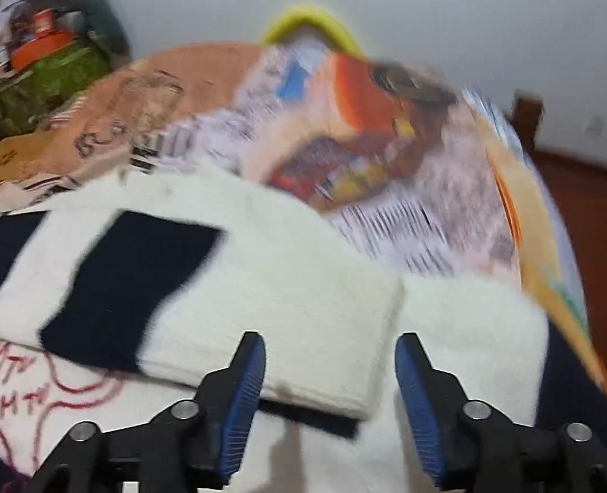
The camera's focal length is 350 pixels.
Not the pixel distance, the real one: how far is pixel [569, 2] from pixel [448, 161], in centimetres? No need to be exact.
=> ~123cm
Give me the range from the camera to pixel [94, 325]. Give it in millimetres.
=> ~194mm
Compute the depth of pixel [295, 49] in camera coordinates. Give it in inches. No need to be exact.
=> ~23in
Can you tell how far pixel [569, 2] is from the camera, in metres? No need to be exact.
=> ~0.78m
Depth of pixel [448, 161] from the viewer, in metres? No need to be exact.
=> ~0.33m
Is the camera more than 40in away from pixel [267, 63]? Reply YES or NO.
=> NO
